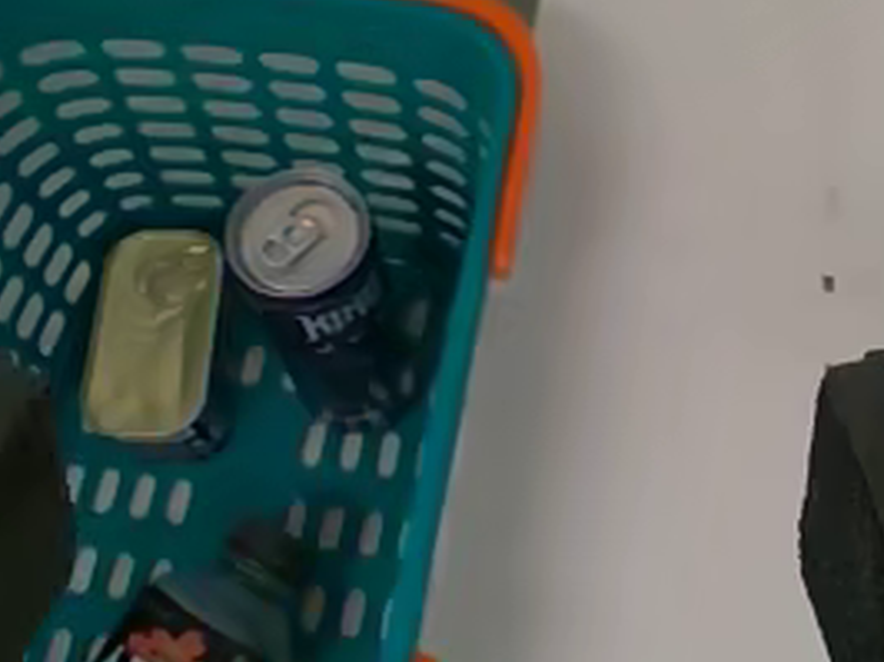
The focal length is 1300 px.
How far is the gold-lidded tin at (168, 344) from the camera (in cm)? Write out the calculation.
Actual span ≈ 5.6 cm
Edge pixels: (91, 344), (214, 344)
Span in pixels = 214 - 91 = 123 px
Distance = focal length * actual span / span in pixels = 1300 * 5.6 / 123 = 59.2 cm
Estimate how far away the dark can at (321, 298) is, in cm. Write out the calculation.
Actual span ≈ 4.8 cm
Edge pixels: (265, 317), (384, 277)
Span in pixels = sqrt((384 - 265)^2 + (317 - 277)^2) = 126 px
Distance = focal length * actual span / span in pixels = 1300 * 4.8 / 126 = 49.5 cm
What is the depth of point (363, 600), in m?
0.577
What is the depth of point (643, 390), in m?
0.470
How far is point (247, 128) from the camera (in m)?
0.588
